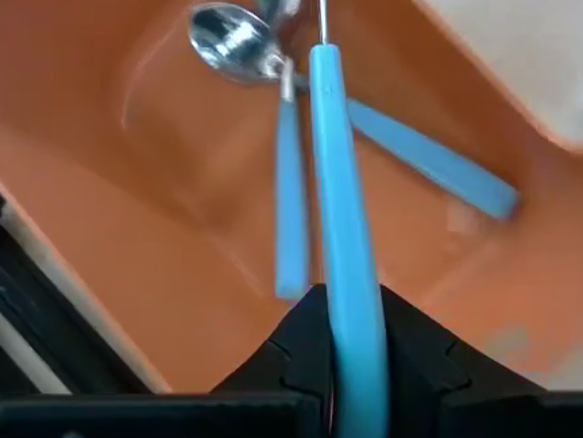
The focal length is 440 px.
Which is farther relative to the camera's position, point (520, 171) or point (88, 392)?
point (88, 392)

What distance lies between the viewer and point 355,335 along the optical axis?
7.6cm

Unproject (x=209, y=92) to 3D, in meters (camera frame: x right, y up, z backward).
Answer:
(-0.038, 0.058, -0.206)

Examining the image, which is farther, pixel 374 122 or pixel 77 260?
pixel 374 122

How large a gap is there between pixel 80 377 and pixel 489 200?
216 mm

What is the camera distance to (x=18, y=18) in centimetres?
15.8

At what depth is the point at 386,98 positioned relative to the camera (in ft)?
0.624

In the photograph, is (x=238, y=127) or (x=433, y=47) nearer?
(x=433, y=47)

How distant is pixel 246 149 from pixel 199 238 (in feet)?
0.152

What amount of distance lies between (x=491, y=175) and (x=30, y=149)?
0.182 metres

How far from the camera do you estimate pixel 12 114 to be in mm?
168

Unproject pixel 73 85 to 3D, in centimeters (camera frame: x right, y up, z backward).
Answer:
(-9.0, 5.5, -18.7)

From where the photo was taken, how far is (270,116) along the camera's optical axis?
0.200m

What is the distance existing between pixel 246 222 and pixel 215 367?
0.073 m

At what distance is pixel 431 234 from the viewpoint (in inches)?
7.51

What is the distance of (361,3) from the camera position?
0.597 feet

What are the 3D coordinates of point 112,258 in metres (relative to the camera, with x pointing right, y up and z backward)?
(-0.064, -0.014, -0.159)

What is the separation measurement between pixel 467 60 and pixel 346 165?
87 mm

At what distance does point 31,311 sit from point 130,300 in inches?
4.66

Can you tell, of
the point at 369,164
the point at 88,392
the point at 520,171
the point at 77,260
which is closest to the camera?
the point at 77,260

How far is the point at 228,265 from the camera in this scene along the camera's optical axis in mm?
203

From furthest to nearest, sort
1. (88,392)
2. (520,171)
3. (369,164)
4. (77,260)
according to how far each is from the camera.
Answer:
1. (88,392)
2. (369,164)
3. (520,171)
4. (77,260)

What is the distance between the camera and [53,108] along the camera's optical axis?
18.0 cm
